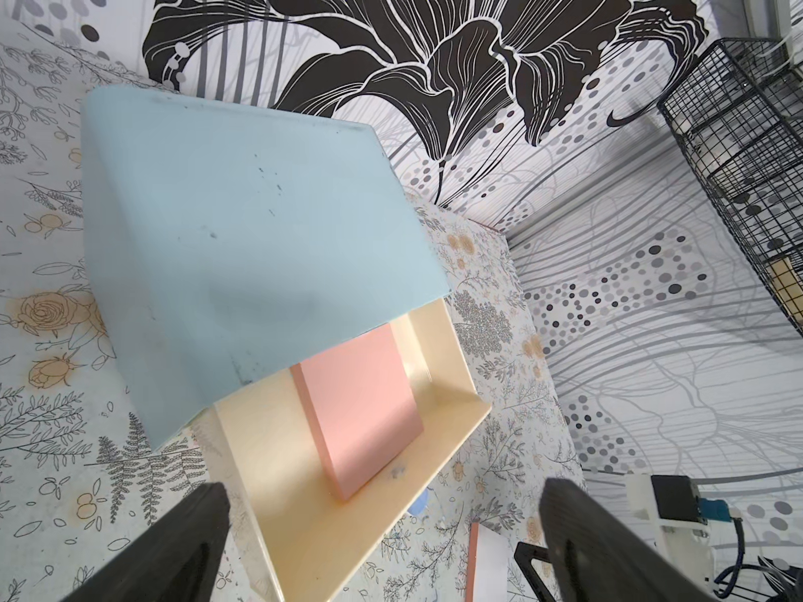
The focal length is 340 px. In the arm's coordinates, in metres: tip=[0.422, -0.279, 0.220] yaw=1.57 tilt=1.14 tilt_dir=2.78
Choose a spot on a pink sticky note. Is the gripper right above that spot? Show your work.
Pink sticky note: pixel (351, 381)
Where the gripper would land: (252, 507)
Error right in the image ~ 0.043 m
Error up in the image ~ 0.063 m
Image right, in the arm's axes = (cos(yaw), sin(yaw)) = (cos(1.57), sin(1.57)) = (0.001, 1.000)
Image up, in the arm's axes = (-sin(yaw), cos(yaw)) = (-1.000, 0.001)
Move = error right * image right + error up * image up = 0.043 * (0.001, 1.000) + 0.063 * (-1.000, 0.001) = (-0.063, 0.043) m
New position = tip + move = (0.422, -0.279) + (-0.063, 0.043) = (0.359, -0.236) m
Length of the move = sqrt((-0.063)**2 + 0.043**2) = 0.076 m
Lined up (within 0.02 m)? 0.076 >= 0.02, so no
